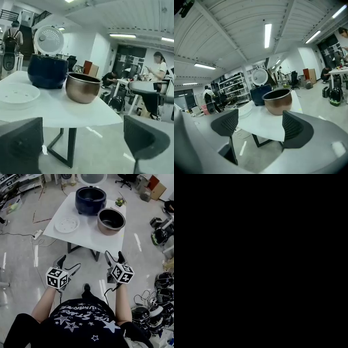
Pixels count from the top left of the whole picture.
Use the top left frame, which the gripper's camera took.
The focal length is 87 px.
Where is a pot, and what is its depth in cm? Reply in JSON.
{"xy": [83, 87], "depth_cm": 44.1}
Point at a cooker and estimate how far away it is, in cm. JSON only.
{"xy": [47, 71], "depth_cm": 50.0}
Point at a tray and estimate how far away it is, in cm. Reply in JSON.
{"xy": [17, 94], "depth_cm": 36.5}
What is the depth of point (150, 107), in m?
0.212
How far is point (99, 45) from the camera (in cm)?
404.0
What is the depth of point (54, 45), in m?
0.739
